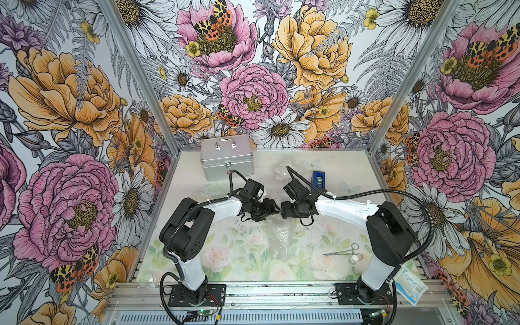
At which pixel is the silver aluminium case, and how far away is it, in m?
(219, 156), 0.998 m
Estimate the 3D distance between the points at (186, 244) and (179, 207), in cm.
9.7
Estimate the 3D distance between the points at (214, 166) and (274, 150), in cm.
40.7
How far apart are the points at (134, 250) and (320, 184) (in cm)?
88.7
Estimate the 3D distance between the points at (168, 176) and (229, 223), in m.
0.500
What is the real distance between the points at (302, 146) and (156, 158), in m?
0.823
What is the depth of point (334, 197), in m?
0.594
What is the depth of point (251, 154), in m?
1.002
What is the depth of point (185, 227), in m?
0.519
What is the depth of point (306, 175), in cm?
113.9
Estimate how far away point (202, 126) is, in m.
1.149
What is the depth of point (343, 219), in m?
0.581
